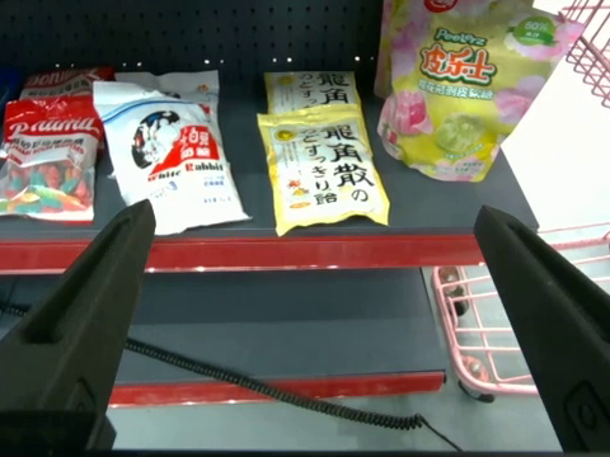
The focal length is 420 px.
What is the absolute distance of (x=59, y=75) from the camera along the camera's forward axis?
569 mm

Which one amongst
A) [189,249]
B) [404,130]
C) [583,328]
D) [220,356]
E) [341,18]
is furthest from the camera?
[220,356]

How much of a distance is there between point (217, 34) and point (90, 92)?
18.6 cm

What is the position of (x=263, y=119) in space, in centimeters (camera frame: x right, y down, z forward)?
(-5.2, -13.9, 53.7)

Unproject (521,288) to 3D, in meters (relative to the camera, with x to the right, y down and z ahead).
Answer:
(0.054, 0.015, 0.105)

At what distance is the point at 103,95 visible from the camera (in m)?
0.463

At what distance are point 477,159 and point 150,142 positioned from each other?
0.369 meters

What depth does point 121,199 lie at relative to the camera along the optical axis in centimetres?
45.8

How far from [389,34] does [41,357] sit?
53.1 cm

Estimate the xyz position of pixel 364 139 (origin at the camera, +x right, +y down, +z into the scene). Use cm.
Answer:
(7.4, -11.1, 52.4)

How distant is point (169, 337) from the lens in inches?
30.06

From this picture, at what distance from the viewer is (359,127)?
20.95 inches

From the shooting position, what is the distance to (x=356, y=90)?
0.582 meters

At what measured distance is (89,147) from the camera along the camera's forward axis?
1.570 ft

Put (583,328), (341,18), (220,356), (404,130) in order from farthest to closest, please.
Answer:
(220,356)
(341,18)
(404,130)
(583,328)

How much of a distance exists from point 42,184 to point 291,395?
51.3 centimetres

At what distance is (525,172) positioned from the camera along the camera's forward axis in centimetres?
121.4

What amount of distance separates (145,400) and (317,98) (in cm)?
59.8

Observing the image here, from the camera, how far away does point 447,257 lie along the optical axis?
47.9cm

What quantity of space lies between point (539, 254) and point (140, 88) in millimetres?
478

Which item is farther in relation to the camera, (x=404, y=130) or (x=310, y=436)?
(x=310, y=436)

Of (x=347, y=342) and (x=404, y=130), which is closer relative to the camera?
(x=404, y=130)

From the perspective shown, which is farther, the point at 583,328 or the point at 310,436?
the point at 310,436
